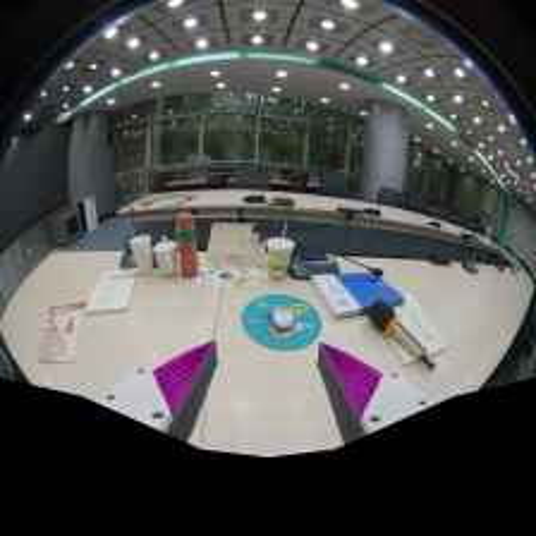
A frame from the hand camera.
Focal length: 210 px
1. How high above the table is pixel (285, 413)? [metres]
0.000 m
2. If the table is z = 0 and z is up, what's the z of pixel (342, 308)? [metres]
0.027 m
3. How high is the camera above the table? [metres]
0.394 m
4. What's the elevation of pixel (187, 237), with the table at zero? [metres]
0.151 m
